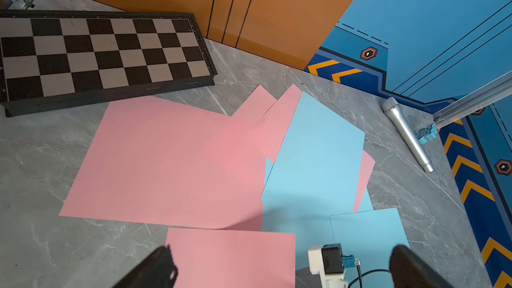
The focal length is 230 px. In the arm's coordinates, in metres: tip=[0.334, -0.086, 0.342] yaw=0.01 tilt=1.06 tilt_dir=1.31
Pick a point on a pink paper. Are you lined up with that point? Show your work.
Pink paper: pixel (237, 267)
Going straight down, the gripper lands at: (193, 267)
Offset right in the image ≈ 0.063 m
Offset up in the image ≈ 0.000 m
Image right, in the arm's axes = (cos(yaw), sin(yaw)) = (cos(0.01), sin(0.01)) = (1.000, 0.010)
Image up, in the arm's axes = (-sin(yaw), cos(yaw)) = (-0.010, 1.000)
Move = offset right × image right + offset up × image up = 0.063 × (1.000, 0.010) + 0.000 × (-0.010, 1.000) = (0.063, 0.001) m
New position = tip + move = (0.334, -0.086) + (0.063, 0.001) = (0.397, -0.085) m
Distance to move = √(0.063² + 0.001²) = 0.063 m
Lined up (within 0.02 m)? 0.063 ≥ 0.02, so no
